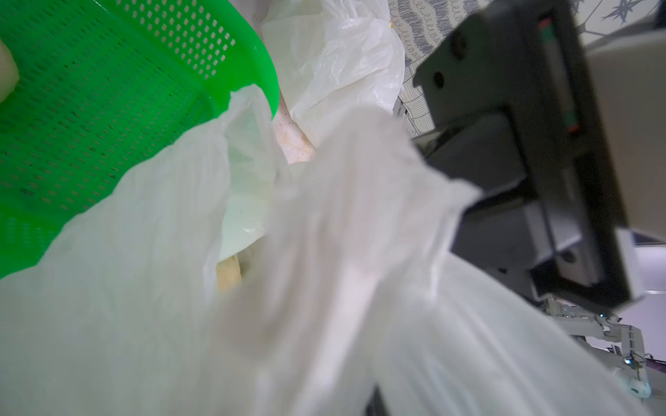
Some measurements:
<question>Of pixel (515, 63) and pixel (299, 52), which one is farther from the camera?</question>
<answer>pixel (299, 52)</answer>
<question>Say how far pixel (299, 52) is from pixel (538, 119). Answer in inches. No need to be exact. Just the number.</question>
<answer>13</answer>
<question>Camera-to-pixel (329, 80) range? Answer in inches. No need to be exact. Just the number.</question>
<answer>13</answer>
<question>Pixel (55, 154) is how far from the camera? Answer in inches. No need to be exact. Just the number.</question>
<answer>8</answer>
